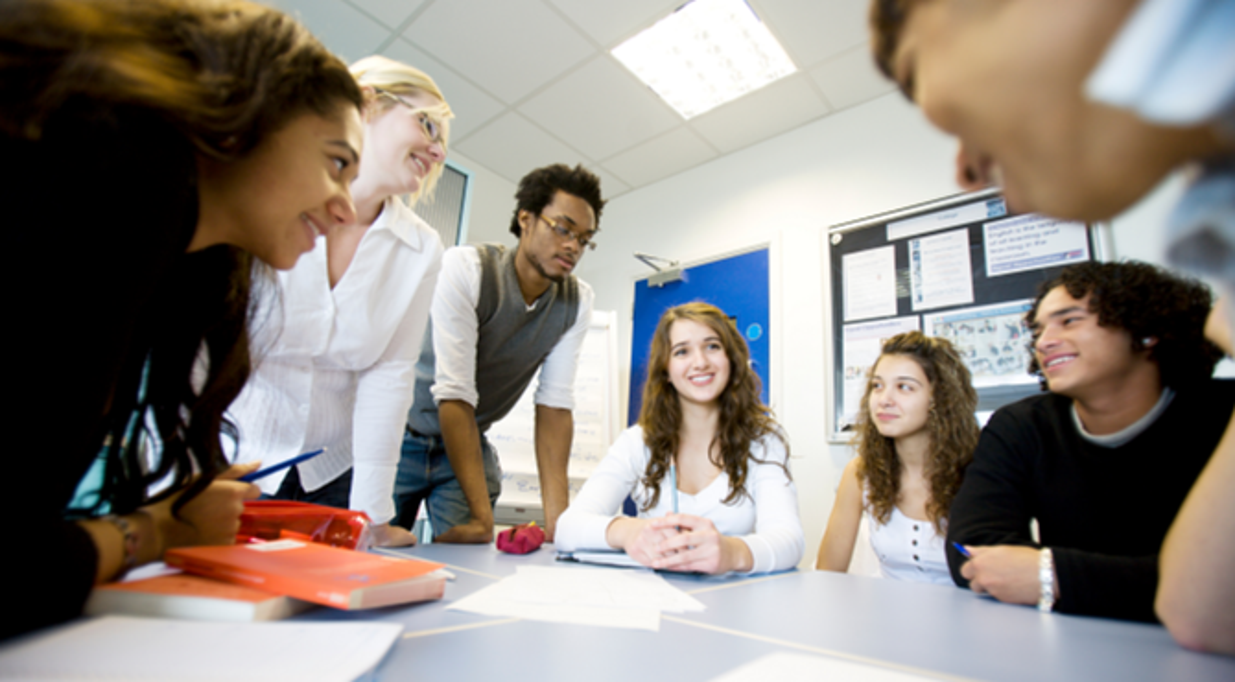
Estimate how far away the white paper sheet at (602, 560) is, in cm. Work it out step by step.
Opposite edges: (555, 558), (648, 568)
True span ≈ 18.2 cm
Span in the image = sqrt((648 - 555)^2 + (568 - 558)^2) = 94 px
Focal length ≈ 520 px
Depth = focal length * true span / span in the image = 520 * 18.2 / 94 = 100.7 cm
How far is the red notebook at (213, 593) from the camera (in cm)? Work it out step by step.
Opposite edges: (93, 592), (312, 605)
True span ≈ 17.4 cm
Span in the image = sqrt((312 - 93)^2 + (605 - 592)^2) = 219 px
Depth = focal length * true span / span in the image = 520 * 17.4 / 219 = 41.3 cm
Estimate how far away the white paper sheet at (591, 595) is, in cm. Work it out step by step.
Opposite edges: (477, 590), (703, 609)
True span ≈ 27.1 cm
Span in the image = sqrt((703 - 477)^2 + (609 - 590)^2) = 227 px
Depth = focal length * true span / span in the image = 520 * 27.1 / 227 = 62.1 cm
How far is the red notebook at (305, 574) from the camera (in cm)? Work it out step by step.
Opposite edges: (169, 550), (442, 597)
True span ≈ 27.5 cm
Span in the image = sqrt((442 - 169)^2 + (597 - 550)^2) = 277 px
Depth = focal length * true span / span in the image = 520 * 27.5 / 277 = 51.6 cm
